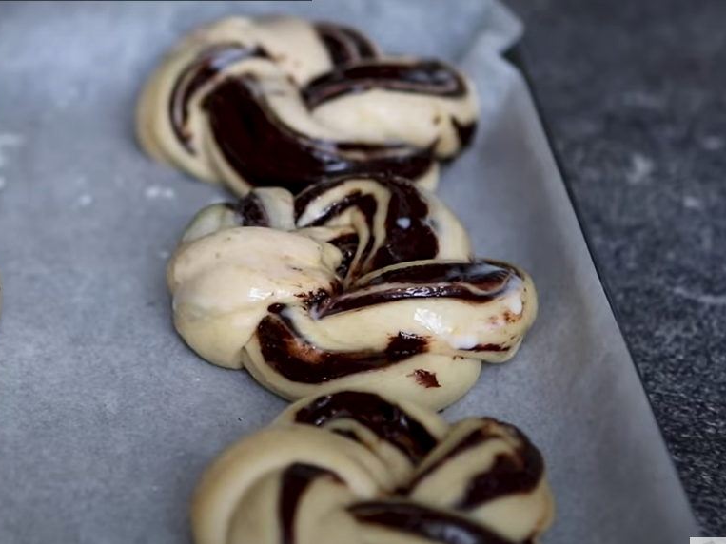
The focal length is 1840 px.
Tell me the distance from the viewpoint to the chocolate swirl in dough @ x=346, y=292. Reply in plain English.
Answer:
Roughly 0.470 m.
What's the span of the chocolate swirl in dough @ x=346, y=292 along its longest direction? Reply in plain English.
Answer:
It comes to about 0.093 m.
